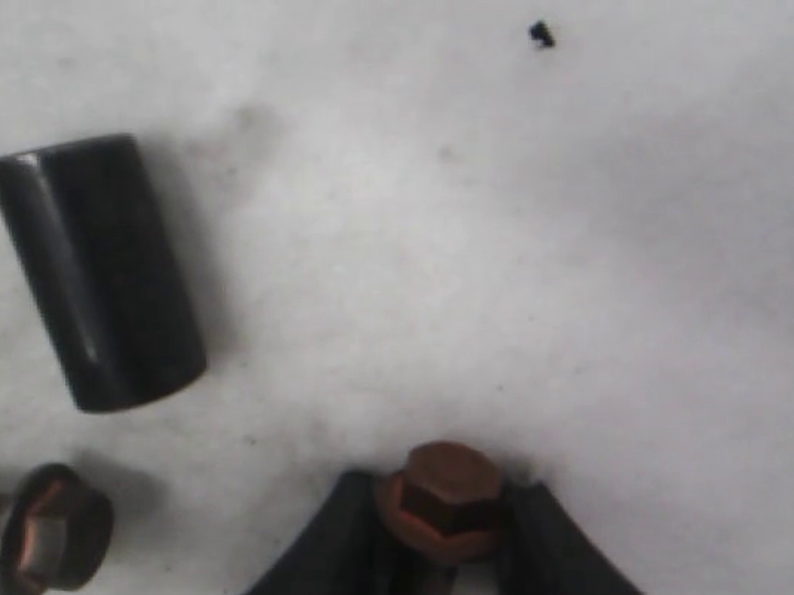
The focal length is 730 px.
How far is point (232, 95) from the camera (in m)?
0.098
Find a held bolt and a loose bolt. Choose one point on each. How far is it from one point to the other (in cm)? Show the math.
Held bolt: at (441, 506), depth ≈ 10.1 cm
Loose bolt: at (36, 531), depth ≈ 10.9 cm
Difference across the image ≈ 6.0 cm
Depth difference = 10.9 − 10.1 = 0.8 cm
Distance = √(difference across the image² + depth difference²) = √(6.0² + 0.8²) = 6.1 cm
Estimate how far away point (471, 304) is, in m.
0.109
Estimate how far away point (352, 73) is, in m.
0.097
